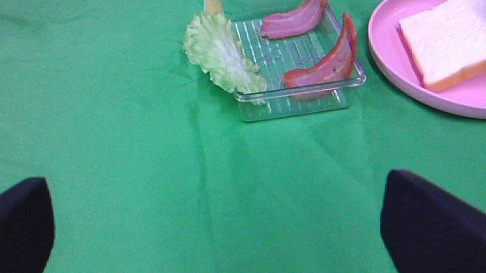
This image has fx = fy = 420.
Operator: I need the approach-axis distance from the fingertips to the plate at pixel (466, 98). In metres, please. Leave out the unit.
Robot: 0.311
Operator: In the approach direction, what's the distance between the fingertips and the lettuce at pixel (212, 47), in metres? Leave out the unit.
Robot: 0.324
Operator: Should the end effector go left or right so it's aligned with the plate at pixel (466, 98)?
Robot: right
